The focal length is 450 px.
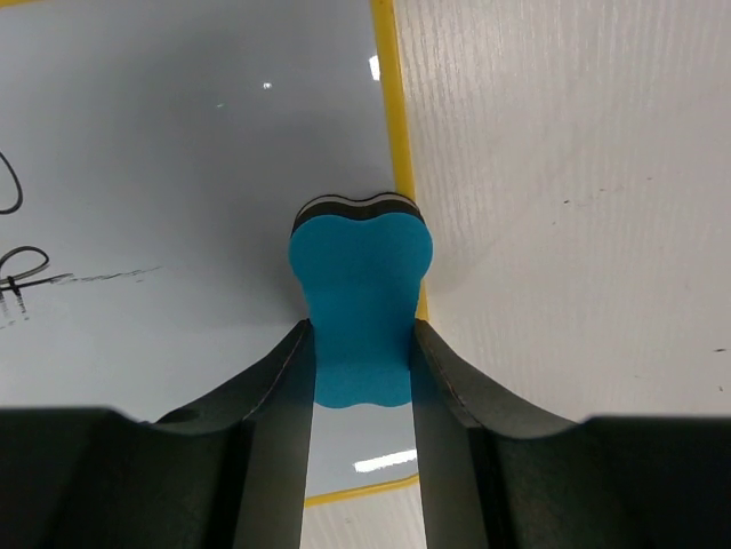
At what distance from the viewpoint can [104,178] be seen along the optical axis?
13.3 cm

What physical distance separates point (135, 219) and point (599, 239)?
0.154m

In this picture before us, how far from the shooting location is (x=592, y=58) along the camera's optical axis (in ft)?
0.420

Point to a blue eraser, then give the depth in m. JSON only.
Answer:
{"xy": [360, 257], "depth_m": 0.125}

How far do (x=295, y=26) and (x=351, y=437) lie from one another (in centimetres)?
15.8

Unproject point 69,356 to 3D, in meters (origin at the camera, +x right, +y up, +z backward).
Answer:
(-0.107, -0.030, -0.162)

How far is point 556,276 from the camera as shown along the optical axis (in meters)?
0.161

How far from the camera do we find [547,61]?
0.127 m

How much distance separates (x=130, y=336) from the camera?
6.34 inches

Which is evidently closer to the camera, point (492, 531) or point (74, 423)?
point (74, 423)

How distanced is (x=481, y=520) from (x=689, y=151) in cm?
14.0

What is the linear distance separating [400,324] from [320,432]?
0.083 m

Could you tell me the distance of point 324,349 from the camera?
0.140 metres

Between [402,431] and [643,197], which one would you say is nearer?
[643,197]

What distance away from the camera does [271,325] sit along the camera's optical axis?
16.4 cm

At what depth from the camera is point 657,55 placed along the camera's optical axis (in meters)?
0.129

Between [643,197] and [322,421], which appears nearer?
[643,197]

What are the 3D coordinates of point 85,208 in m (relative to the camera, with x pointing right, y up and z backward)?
(-0.085, 0.020, -0.137)
